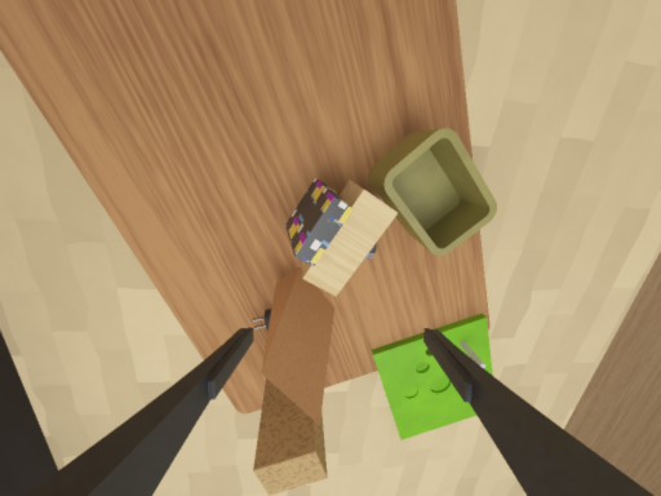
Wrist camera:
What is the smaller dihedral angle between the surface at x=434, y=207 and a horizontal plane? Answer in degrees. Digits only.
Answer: 0
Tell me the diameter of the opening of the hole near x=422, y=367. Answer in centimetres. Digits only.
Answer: 2.4
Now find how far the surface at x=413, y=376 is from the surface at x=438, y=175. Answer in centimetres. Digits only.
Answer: 32.7
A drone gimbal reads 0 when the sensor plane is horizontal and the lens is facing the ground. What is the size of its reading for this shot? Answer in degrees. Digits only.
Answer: 22
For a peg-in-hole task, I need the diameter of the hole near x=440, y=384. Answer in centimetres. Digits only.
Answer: 3.8
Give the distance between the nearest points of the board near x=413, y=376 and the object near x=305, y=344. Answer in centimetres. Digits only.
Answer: 10.3
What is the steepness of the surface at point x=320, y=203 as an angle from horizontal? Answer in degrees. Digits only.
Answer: 79
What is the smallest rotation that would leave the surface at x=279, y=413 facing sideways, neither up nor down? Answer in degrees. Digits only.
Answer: 0
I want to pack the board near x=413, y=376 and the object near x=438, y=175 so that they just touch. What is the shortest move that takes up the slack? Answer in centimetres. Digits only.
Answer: 16.4
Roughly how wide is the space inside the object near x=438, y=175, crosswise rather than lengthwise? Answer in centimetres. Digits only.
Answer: 7.1
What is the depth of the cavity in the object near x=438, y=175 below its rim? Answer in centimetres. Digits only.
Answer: 5.9
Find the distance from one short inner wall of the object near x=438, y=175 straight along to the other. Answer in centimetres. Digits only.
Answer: 10.4
